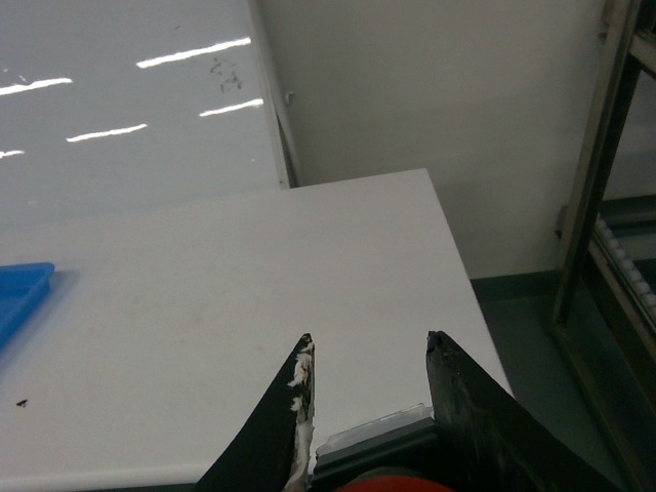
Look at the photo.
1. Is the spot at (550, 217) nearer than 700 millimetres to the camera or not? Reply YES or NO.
NO
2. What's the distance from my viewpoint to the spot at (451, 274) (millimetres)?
517
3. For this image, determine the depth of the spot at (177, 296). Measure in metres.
0.564
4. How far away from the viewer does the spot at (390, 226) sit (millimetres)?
612
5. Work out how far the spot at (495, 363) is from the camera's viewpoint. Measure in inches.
16.0
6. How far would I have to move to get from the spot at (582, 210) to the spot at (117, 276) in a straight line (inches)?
38.1
